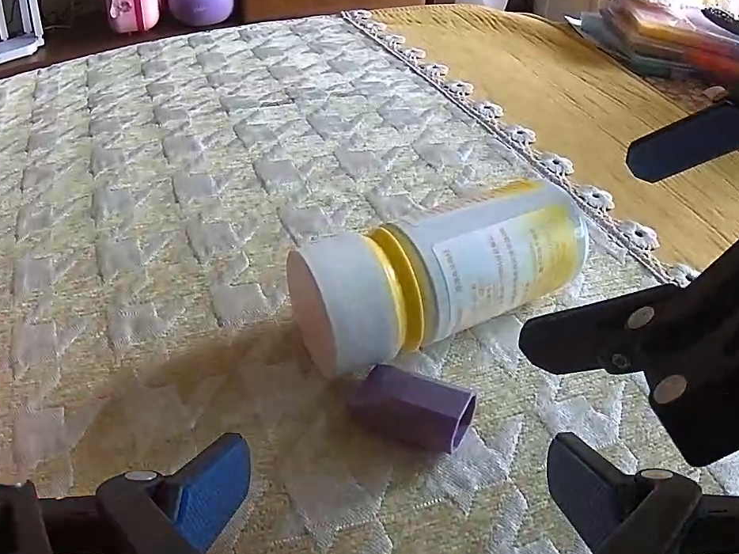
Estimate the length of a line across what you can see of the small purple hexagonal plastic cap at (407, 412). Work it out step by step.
True size ≈ 2.3 cm
Edges: (398, 444), (420, 374)
Apparent size = sqrt((420 - 398)^2 + (444 - 374)^2) = 73 px
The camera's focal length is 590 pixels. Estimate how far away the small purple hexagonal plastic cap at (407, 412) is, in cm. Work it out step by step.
Depth = focal length * true size / apparent size = 590 * 2.3 / 73 = 18.6 cm
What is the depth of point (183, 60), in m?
0.406
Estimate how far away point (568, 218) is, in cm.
21.3
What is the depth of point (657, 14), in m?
0.468
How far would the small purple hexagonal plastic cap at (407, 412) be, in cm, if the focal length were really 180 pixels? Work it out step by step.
Depth = focal length * true size / apparent size = 180 * 2.3 / 73 = 5.7 cm
